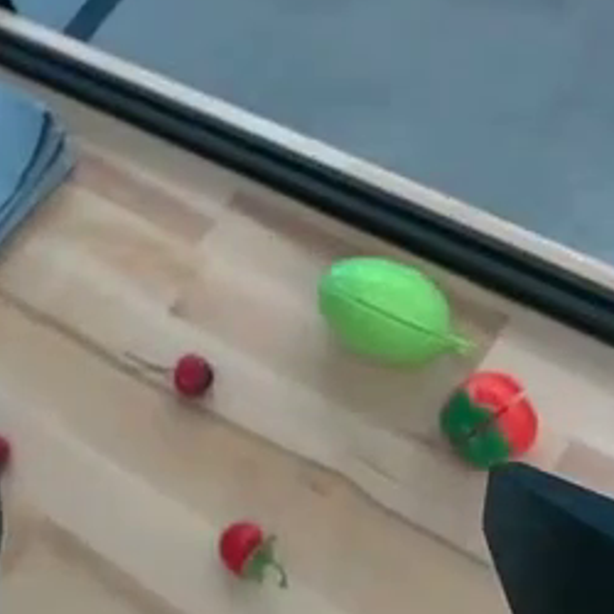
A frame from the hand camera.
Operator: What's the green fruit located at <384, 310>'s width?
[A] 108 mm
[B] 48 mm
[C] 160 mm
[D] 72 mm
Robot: B
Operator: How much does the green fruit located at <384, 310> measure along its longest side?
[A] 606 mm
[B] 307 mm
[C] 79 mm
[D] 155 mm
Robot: C
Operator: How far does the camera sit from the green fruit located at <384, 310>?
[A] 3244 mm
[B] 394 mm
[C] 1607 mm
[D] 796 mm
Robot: B
